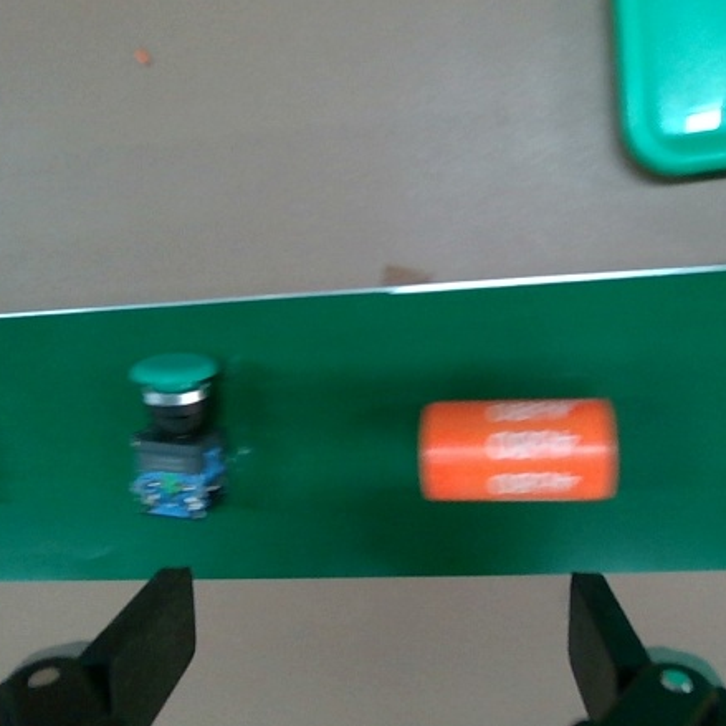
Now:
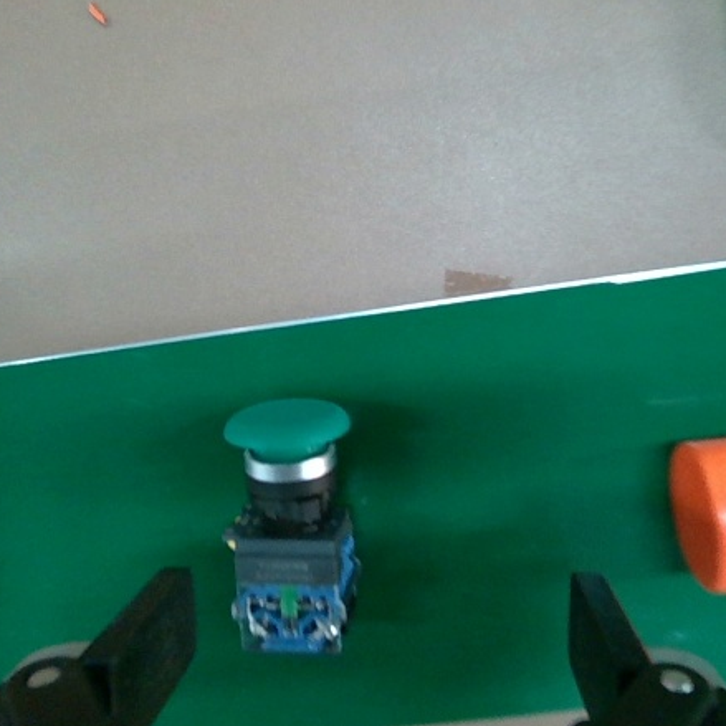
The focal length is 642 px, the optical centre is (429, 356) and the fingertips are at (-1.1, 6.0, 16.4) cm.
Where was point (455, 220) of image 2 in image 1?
[393, 228]
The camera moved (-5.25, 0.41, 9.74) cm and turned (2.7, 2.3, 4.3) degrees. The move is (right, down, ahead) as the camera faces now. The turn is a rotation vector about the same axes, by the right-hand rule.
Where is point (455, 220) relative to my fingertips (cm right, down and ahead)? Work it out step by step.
In image 1: (393, 228)
Lens distortion: small
Without the rotation = (393, 228) rotated by (-2.7, -2.3, -4.3) degrees = (359, 263)
Parallax in x = 359 - 455 = -96 px
Pixels from centre = 359 - 429 = -70 px
Depth = (focal length * move right - pixels from centre * move ahead) / parallax = (642 * (-5.25) - (-70) * 9.74) / (-96) = (-3370.5 - (-681.8)) / (-96) = -2688.7 / (-96) = 28.0 cm
Right of the camera = (x - centre x) * depth / focal length = (455 - 429) * 28.0 / 642 = 1.1 cm
Down from the camera = (y - centre y) * depth / focal length = (220 - 356) * 28.0 / 642 = -5.9 cm
Offset = (right, down, depth) - fingertips = (1.1, -5.9, 28.0) - (-1.1, 6.0, 16.4) = (2.2, -11.9, 11.6) cm
Would closing now pinch that exact spot? no
